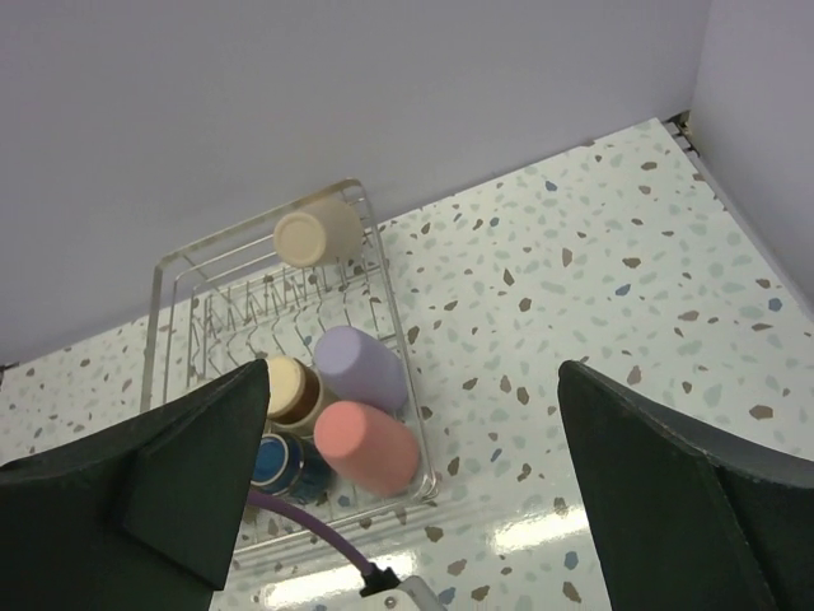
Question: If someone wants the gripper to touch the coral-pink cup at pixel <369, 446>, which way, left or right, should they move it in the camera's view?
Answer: left

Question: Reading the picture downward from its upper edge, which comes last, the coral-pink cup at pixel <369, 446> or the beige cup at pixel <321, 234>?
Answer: the coral-pink cup

